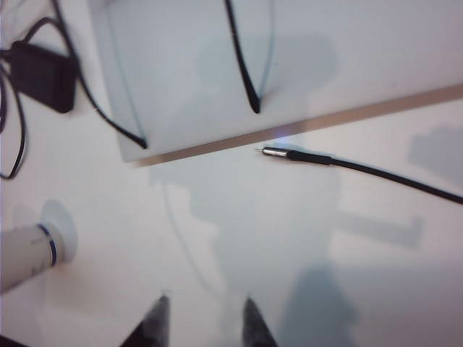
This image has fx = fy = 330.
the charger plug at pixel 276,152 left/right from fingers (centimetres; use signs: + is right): +3
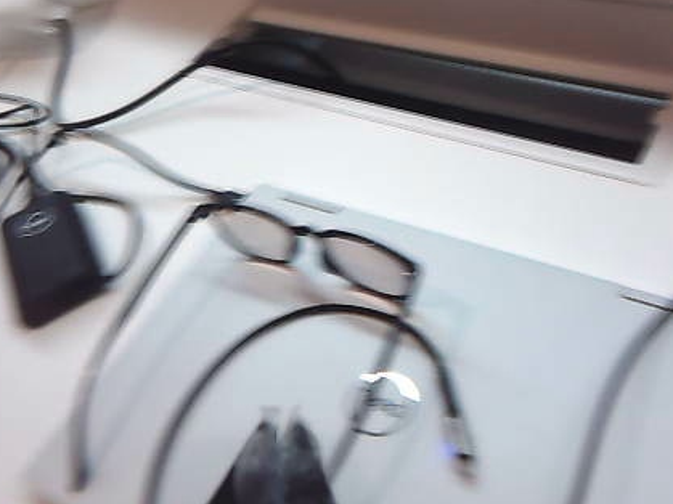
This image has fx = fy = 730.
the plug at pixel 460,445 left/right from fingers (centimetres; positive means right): +6
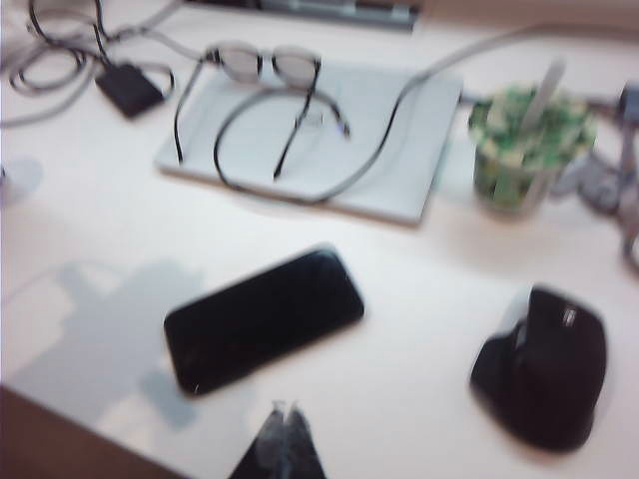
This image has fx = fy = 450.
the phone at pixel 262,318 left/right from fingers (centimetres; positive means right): -5
